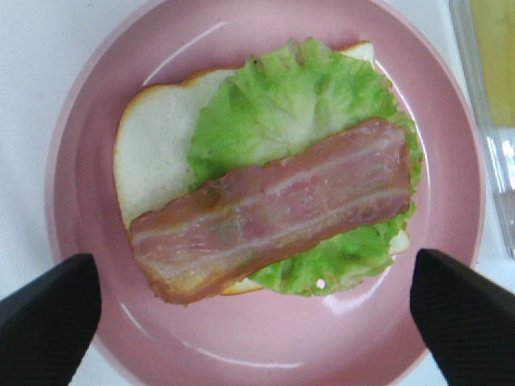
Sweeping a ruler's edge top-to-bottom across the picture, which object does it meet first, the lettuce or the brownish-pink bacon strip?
the lettuce
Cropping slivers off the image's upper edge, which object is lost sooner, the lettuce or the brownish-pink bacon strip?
the lettuce
